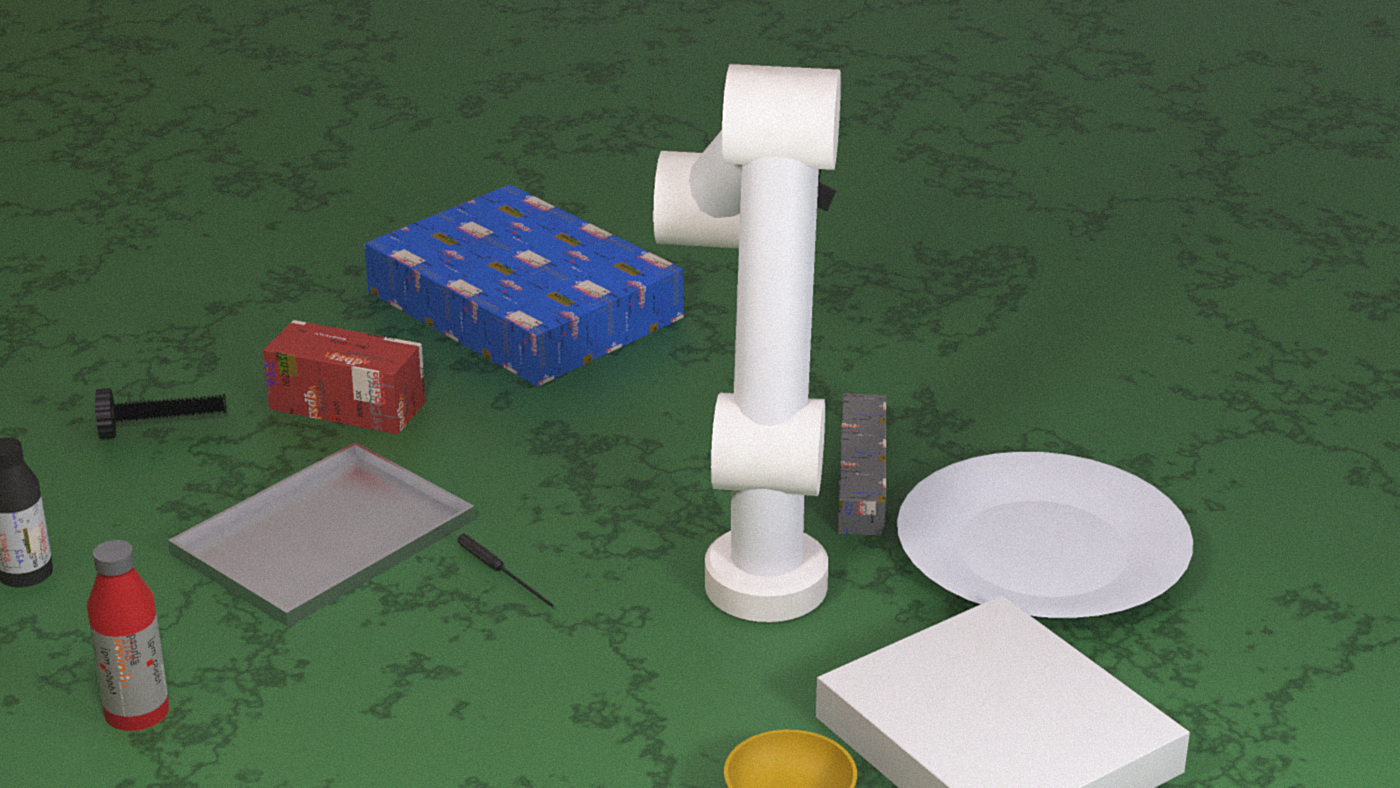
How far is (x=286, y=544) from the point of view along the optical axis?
84.53 inches

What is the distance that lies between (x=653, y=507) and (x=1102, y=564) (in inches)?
16.15

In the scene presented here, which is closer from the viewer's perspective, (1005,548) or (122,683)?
(122,683)

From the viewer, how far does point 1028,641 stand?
1.961m

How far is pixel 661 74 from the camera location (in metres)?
3.053

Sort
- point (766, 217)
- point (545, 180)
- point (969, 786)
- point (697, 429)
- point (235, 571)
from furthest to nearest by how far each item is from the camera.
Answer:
point (545, 180) → point (697, 429) → point (235, 571) → point (766, 217) → point (969, 786)

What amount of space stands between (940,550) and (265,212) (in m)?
0.982

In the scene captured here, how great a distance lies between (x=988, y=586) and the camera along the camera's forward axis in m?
2.087

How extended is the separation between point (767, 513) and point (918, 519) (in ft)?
0.654

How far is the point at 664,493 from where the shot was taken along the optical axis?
7.298 ft

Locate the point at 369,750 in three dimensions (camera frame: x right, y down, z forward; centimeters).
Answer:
(-26.3, 28.3, 190.6)

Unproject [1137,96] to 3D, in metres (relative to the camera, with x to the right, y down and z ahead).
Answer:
(0.547, -0.372, 2.997)

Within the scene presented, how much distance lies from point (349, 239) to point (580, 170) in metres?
0.305

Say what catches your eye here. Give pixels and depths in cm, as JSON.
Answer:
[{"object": "bottle", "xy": [126, 641], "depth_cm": 188.2}, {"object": "plate", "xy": [1045, 534], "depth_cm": 216.1}]

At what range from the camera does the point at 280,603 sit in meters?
2.070

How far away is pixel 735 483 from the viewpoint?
1.998 metres

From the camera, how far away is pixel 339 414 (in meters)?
2.323

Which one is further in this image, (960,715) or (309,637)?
(309,637)
